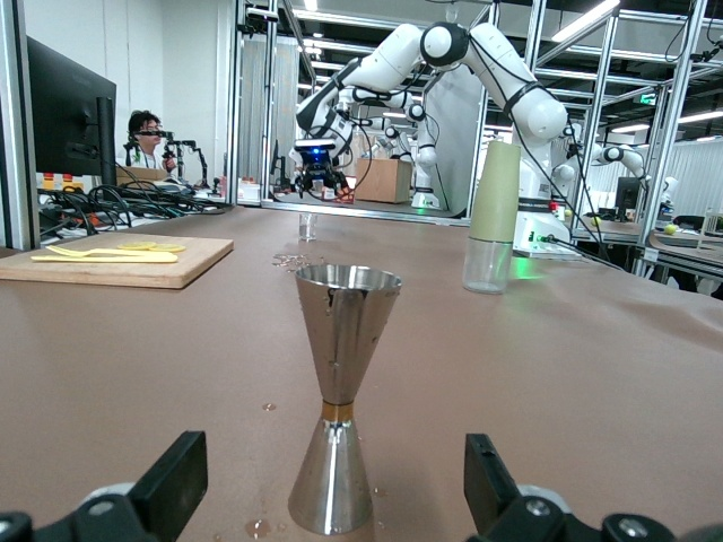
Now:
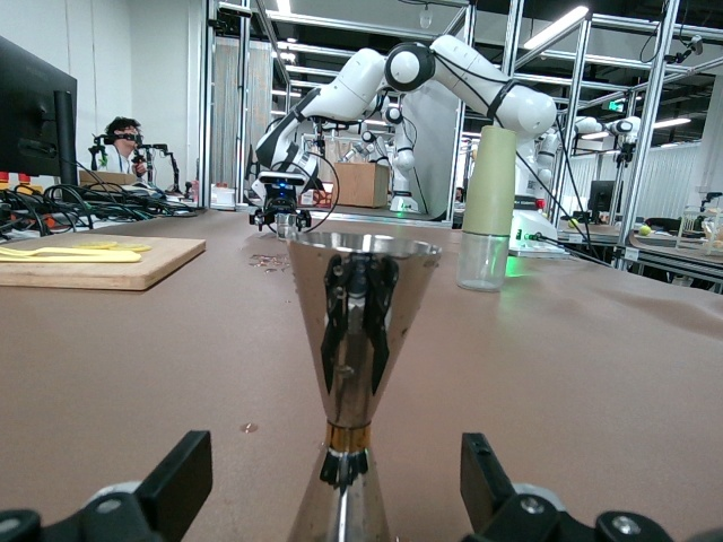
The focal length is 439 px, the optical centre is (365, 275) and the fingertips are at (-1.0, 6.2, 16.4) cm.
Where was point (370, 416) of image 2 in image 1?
[352, 397]
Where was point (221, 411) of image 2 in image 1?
[247, 394]
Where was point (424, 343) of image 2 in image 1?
[423, 341]
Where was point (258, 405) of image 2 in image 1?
[277, 389]
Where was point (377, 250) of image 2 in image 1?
[359, 281]
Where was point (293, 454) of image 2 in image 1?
[302, 427]
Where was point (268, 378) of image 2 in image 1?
[285, 368]
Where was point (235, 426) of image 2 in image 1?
[258, 405]
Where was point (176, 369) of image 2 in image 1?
[211, 359]
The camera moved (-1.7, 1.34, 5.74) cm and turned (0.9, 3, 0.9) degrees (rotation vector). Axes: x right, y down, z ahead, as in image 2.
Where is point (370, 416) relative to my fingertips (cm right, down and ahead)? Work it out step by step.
Match in image 1: (352, 397)
Lens distortion: small
Without the rotation = (352, 397) rotated by (-0.9, -3, -0.9) degrees = (331, 405)
Shift in x = 331 − 370 = -39 px
Pixels from centre = 331 − 365 = -34 px
Depth = (focal length × move right − pixels from centre × move ahead) / shift = (439 × (-1.7) − (-34) × 5.74) / (-39) = (-746.3 − (-195.16)) / (-39) = -551.14 / (-39) = 14.1 cm
Right of the camera = (x − centre x) × depth / focal length = (370 − 365) × 14.1 / 439 = 0.2 cm
Down from the camera = (y − centre y) × depth / focal length = (416 − 275) × 14.1 / 439 = 4.5 cm
Offset = (right, down, depth) − fingertips = (0.2, 4.5, 14.1) − (-1.0, 6.2, 16.4) = (1.2, -1.7, -2.3) cm
Between the fingers? no
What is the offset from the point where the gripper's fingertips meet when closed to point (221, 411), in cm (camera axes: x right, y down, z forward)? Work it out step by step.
Match in image 1: (247, 394)
Lens distortion: small
Without the rotation = (247, 394) rotated by (-0.9, -3, -0.9) degrees = (223, 405)
Shift in y = 405 − 411 = -6 px, too small to triangulate
Depth ≈ 25.0 cm
Right of the camera = (x − centre x) × depth / focal length = (221 − 365) × 25.0 / 439 = -8.2 cm
Down from the camera = (y − centre y) × depth / focal length = (411 − 275) × 25.0 / 439 = 7.7 cm
Offset = (right, down, depth) − fingertips = (-8.2, 7.7, 25.0) − (-1.0, 6.2, 16.4) = (-7.2, 1.5, 8.6) cm
Between the fingers? no
